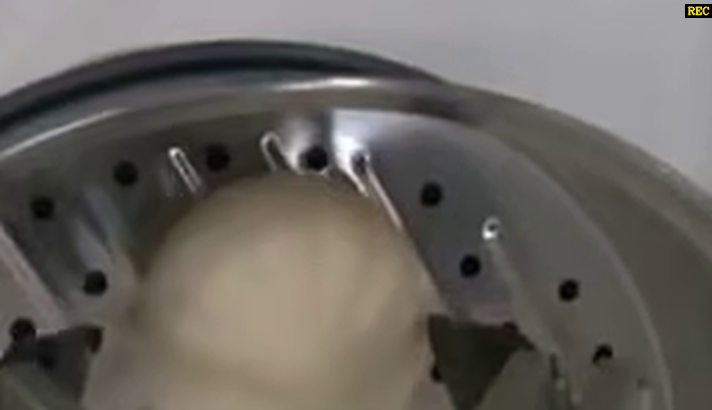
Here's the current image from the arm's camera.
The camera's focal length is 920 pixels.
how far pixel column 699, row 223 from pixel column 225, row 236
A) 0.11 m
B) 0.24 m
A
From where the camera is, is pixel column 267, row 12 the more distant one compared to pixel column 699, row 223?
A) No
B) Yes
B
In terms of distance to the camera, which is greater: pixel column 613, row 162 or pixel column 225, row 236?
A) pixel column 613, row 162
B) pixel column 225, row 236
B
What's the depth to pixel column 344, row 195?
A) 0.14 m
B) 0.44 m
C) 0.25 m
C
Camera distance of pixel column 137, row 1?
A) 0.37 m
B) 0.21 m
A
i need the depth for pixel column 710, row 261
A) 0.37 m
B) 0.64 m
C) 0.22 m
C
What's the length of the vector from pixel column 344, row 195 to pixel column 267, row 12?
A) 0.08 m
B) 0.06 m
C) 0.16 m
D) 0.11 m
C
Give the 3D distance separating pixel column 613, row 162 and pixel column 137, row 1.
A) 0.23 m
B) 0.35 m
A
